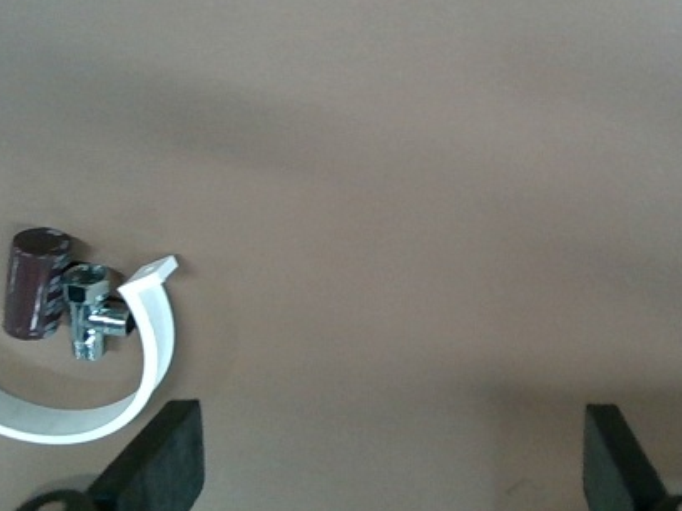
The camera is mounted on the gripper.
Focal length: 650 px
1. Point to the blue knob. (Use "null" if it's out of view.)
null
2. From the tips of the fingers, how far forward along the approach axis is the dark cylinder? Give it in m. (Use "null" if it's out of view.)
0.198
